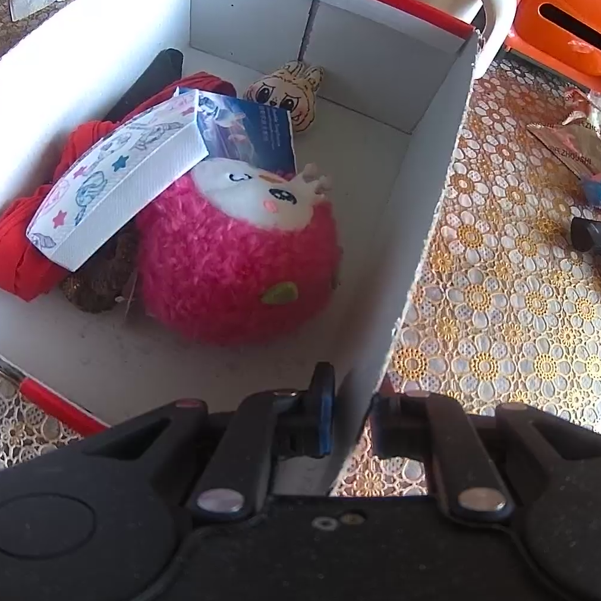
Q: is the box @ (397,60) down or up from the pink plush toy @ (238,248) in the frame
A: Up
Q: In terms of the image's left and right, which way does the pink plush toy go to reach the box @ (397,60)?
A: Right
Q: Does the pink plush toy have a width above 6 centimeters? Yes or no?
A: Yes
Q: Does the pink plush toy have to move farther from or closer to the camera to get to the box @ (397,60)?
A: Farther
